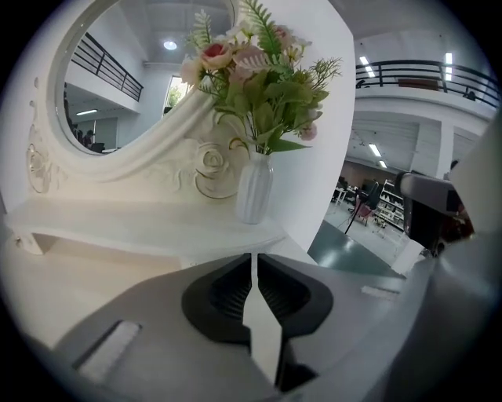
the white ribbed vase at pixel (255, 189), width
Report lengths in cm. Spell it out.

Five centimetres.

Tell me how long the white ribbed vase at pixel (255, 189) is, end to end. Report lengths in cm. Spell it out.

Twelve centimetres.

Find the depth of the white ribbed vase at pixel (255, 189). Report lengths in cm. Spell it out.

Nineteen centimetres.

